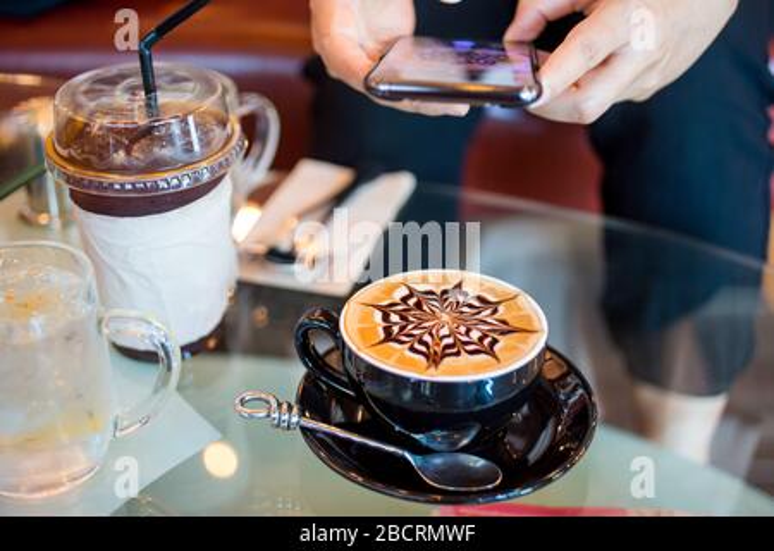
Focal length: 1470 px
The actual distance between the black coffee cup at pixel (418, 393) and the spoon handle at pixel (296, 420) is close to 3.3in.
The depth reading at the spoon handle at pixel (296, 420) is 31.3in.
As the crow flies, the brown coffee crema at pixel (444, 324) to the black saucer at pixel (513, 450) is 3.1in.
